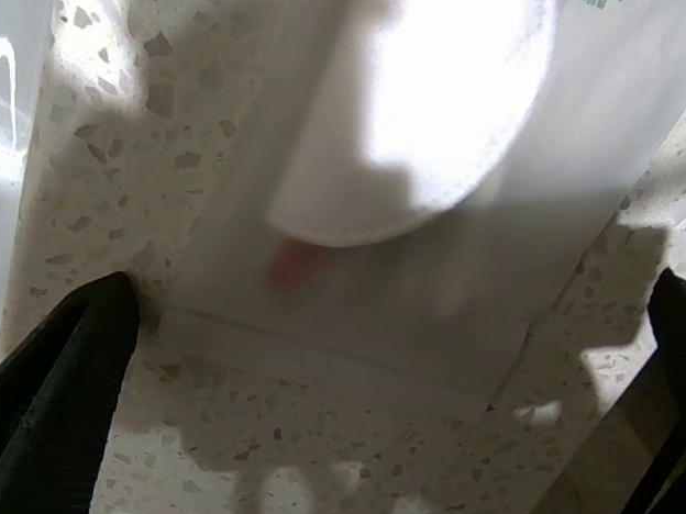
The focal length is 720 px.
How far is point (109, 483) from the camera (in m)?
0.155
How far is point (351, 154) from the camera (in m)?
0.117
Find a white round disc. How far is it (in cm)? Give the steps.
Location: (423, 95)
Edges: (332, 52), (521, 130)
Apparent size = sqrt((521 - 332)^2 + (130 - 52)^2) = 204 px
True size: about 3.3 cm
Depth = focal length * true size / apparent size = 720 * 3.3 / 204 = 11.6 cm
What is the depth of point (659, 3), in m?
0.108
